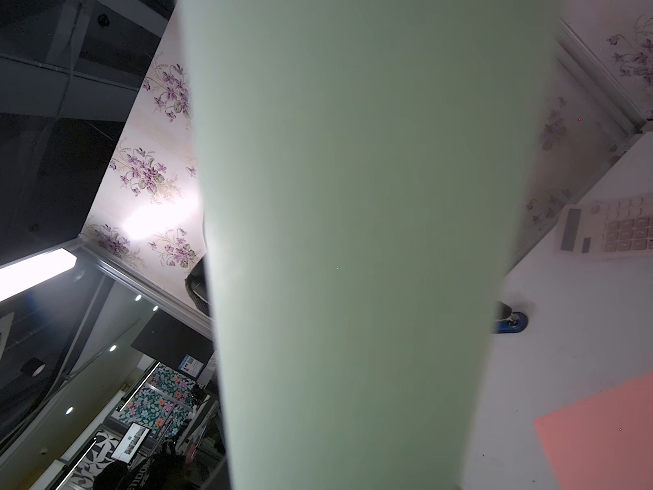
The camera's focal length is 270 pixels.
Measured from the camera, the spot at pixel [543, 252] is 60.0cm away.
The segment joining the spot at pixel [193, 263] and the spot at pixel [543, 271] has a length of 85.0cm.
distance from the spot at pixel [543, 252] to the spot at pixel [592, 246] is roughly 10.7cm
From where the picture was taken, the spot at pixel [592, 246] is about 49.3cm away.
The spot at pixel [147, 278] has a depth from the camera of 79.1cm.
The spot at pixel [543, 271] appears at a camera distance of 57.7cm.
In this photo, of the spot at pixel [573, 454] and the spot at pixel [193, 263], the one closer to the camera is the spot at pixel [573, 454].
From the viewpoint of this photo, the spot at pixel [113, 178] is 70.3cm away.
